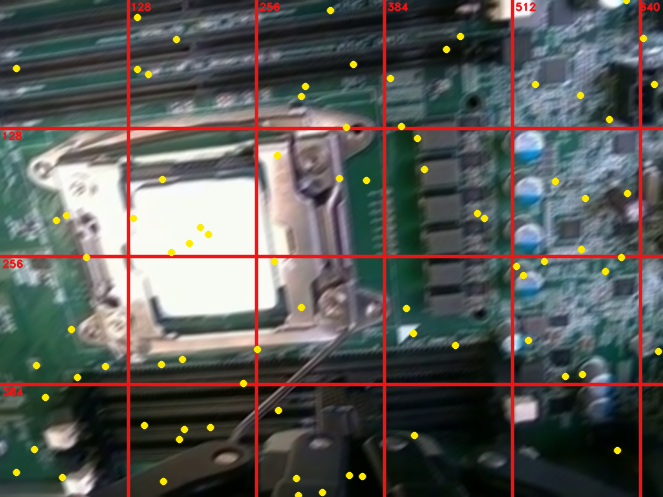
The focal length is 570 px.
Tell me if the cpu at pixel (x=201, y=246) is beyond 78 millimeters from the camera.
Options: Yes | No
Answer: Yes
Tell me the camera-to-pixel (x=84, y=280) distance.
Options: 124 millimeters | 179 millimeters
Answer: 179 millimeters
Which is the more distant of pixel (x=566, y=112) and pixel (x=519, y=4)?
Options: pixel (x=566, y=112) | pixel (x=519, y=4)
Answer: pixel (x=566, y=112)
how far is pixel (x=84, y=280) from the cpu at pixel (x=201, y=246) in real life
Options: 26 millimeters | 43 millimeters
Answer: 43 millimeters
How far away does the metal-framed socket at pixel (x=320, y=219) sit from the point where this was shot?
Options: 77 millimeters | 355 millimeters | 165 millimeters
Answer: 165 millimeters
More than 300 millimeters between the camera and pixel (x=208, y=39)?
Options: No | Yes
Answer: No
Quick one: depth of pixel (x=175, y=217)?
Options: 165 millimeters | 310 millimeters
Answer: 165 millimeters
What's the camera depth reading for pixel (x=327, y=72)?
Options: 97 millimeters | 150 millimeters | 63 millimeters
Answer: 150 millimeters
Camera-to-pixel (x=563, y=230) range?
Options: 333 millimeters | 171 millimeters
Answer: 171 millimeters
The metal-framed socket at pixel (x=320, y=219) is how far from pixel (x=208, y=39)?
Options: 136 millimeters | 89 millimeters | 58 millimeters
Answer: 58 millimeters
